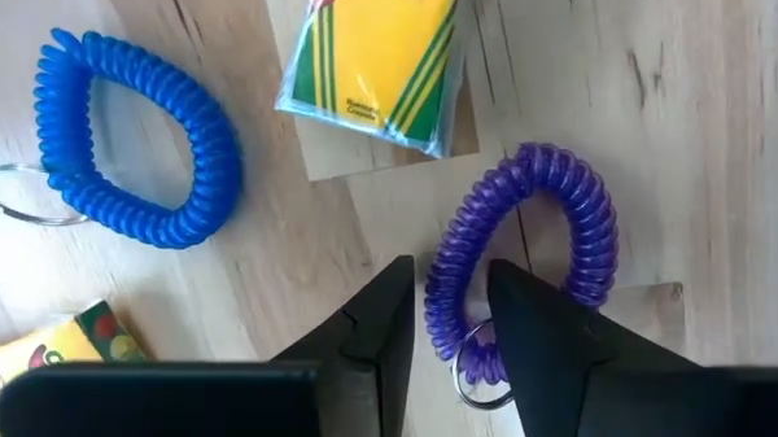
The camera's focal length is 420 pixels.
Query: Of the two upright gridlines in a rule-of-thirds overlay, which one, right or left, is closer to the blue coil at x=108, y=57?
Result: left
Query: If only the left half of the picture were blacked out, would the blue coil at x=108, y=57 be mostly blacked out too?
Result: yes
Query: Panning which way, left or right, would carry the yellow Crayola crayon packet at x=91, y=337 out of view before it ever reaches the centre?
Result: right
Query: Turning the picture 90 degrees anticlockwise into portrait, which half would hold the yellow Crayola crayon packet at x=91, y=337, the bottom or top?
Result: bottom
